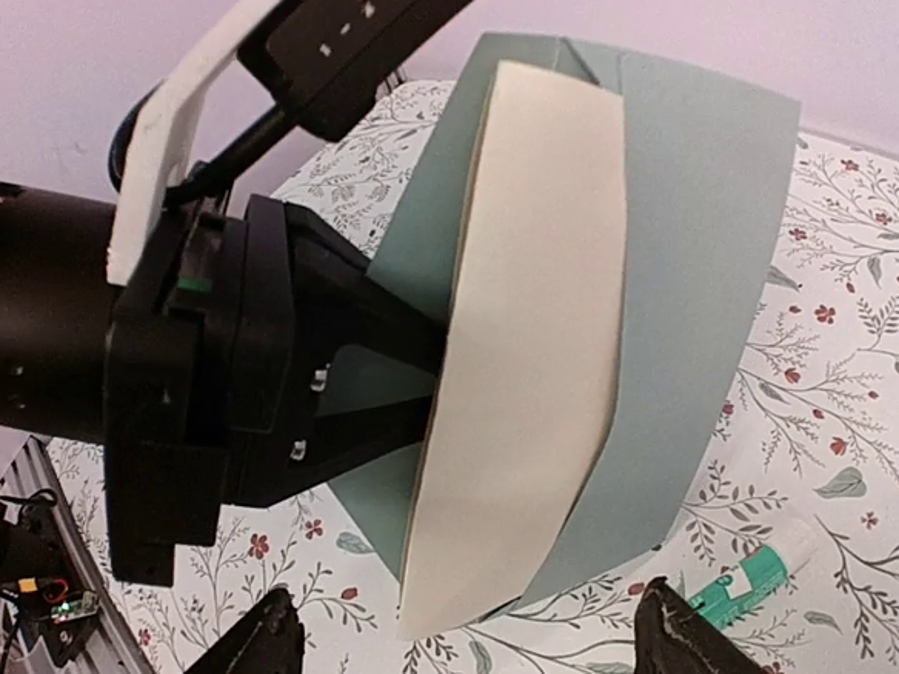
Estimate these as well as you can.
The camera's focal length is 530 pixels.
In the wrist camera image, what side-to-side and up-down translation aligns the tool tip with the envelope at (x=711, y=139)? 69 mm right and 85 mm up.
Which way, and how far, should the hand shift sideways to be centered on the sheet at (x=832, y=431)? My estimate is 224 mm right.
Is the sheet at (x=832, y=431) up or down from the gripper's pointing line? Move the gripper down.
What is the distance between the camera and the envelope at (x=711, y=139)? Its depth is about 127 mm.
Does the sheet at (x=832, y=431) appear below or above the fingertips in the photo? In the photo, the sheet at (x=832, y=431) is above the fingertips.
